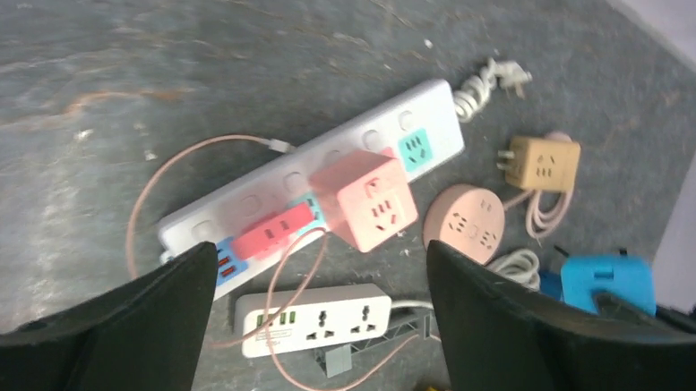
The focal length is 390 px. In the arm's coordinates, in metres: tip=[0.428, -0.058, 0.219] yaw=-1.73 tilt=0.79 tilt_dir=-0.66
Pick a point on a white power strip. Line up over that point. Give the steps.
White power strip: pixel (336, 316)
Where the gripper would land: (217, 178)
Offset right in the picture ~ 0.102 m
Offset up in the picture ~ -0.142 m
Picture right, in the arm's axes = (cos(yaw), sin(yaw)) = (cos(-1.73), sin(-1.73)) = (-0.159, -0.987)
Picture up, in the arm's axes = (-sin(yaw), cos(yaw)) = (0.987, -0.159)
Move = offset right * picture right + offset up * picture up = 0.102 * (-0.159, -0.987) + (-0.142) * (0.987, -0.159) = (-0.156, -0.078) m
Goal = tip + move = (0.428, -0.058) + (-0.156, -0.078) = (0.272, -0.136) m
Distance to move = sqrt((-0.156)**2 + (-0.078)**2) = 0.174 m
Lined up already (within 0.02 m)? 0.174 >= 0.02, so no
